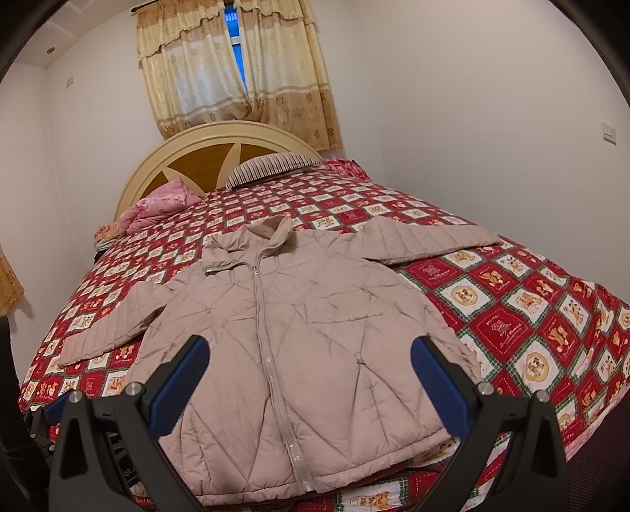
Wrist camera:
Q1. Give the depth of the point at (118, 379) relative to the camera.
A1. 1 foot.

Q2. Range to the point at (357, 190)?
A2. 3 feet.

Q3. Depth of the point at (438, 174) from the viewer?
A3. 4 feet.

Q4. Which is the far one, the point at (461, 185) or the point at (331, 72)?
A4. The point at (331, 72).

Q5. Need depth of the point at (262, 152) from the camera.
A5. 5 feet.

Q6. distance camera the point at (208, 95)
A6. 4 feet.

